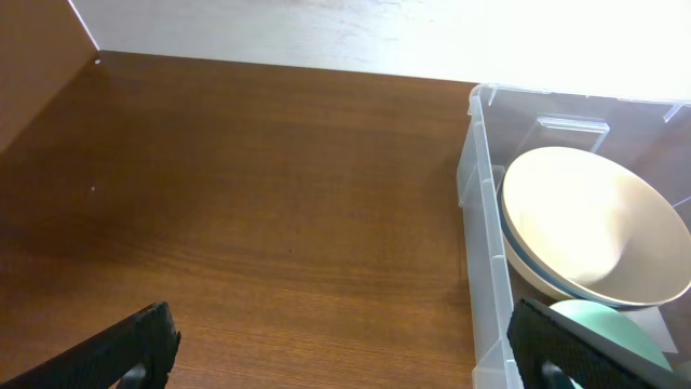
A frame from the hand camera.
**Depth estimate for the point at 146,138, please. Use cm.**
54.5 cm

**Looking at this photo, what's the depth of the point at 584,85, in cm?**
62.5 cm

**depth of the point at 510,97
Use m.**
0.426 m

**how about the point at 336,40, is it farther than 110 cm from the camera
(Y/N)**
N

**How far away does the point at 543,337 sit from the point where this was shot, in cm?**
8.1 cm

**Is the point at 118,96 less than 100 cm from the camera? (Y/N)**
Y

